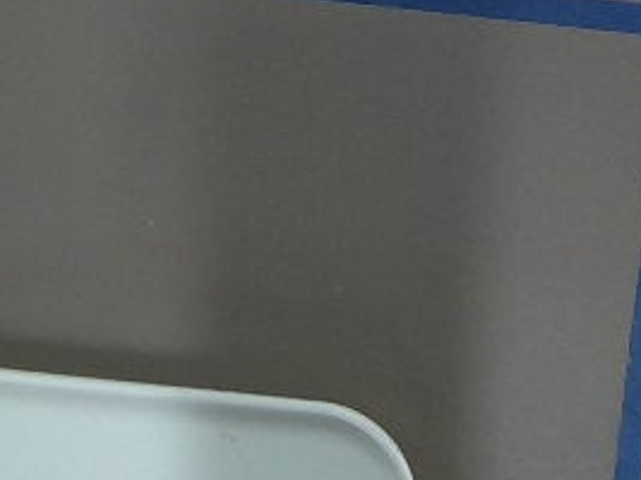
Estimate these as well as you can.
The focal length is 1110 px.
In this image, the depth of pixel (378, 361) is roughly 370 millimetres.
Pixel (270, 56) appears at a camera distance of 365 millimetres.
Judging by eye, pixel (402, 474) is 362 millimetres from the camera.
The straight-line distance between pixel (270, 56) and pixel (138, 152) is 55 millimetres.
The distance separating pixel (402, 474) and pixel (195, 80) is roughly 144 millimetres.
In this image, the depth of pixel (195, 80) is roughly 372 millimetres.
The depth of pixel (138, 152) is 379 millimetres.
The depth of pixel (147, 284) is 384 millimetres.
